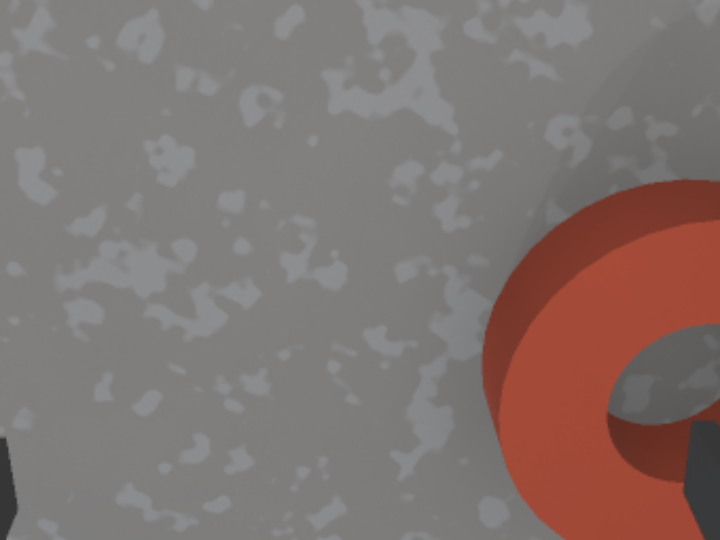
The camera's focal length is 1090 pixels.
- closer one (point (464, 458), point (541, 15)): point (541, 15)
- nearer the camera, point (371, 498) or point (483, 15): point (483, 15)
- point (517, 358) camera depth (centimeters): 18.3
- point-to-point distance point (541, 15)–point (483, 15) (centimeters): 0.9
